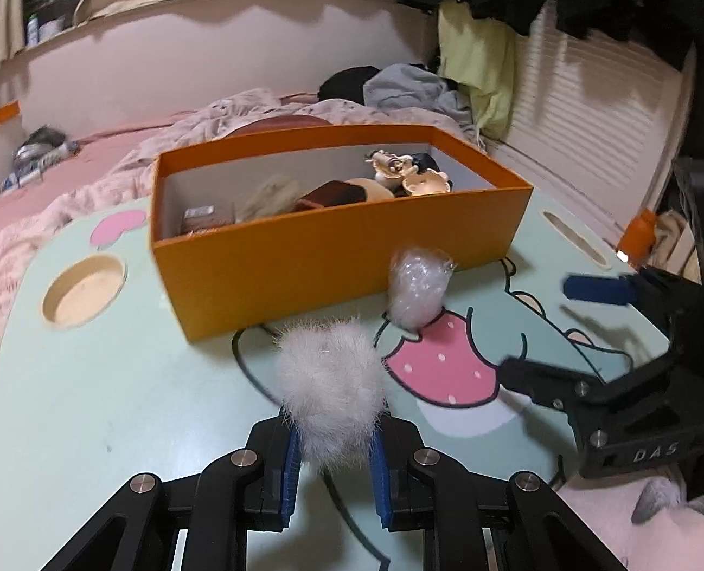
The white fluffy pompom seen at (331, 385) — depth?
9.6 cm
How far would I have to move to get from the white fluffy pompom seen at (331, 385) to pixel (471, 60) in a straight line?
114.5 cm
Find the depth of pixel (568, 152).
74.2 cm
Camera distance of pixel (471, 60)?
85.2 cm
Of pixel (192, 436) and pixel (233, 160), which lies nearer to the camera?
pixel (192, 436)
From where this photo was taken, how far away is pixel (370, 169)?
28.2 cm
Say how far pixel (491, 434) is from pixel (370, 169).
22.9 cm
